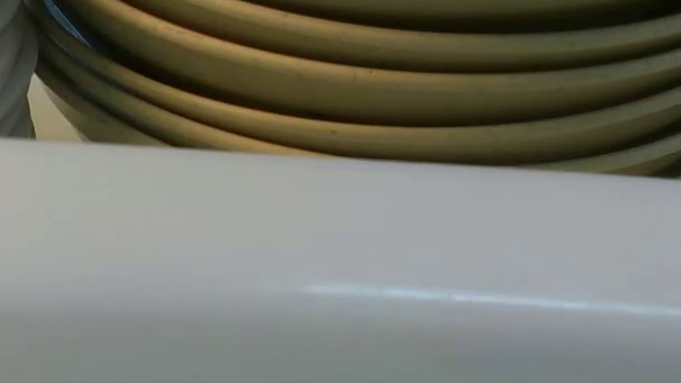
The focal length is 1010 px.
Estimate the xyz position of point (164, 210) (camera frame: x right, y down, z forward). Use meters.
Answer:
(-0.021, 0.002, 0.123)

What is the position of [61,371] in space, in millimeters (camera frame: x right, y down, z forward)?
(-35, 22, 123)

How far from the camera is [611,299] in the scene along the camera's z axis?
13.2cm

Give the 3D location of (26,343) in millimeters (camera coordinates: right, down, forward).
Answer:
(-38, 18, 118)

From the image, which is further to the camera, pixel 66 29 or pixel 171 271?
pixel 66 29

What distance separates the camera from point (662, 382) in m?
0.14

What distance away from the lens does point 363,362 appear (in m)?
0.13

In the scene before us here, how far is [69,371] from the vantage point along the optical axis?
12.3 cm

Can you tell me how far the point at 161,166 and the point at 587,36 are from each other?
0.384ft

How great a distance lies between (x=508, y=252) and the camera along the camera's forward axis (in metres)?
0.13

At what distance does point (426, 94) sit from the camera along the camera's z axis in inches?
8.54

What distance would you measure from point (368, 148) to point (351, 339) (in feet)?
0.35

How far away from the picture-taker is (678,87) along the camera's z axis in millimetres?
238

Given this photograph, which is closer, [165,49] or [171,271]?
[171,271]

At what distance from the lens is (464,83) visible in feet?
0.71

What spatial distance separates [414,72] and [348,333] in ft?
0.34

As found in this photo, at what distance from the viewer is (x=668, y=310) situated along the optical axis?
5.25 inches

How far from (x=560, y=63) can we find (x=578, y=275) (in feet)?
0.32

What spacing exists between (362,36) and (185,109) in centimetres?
4.5

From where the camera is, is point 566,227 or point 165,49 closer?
point 566,227
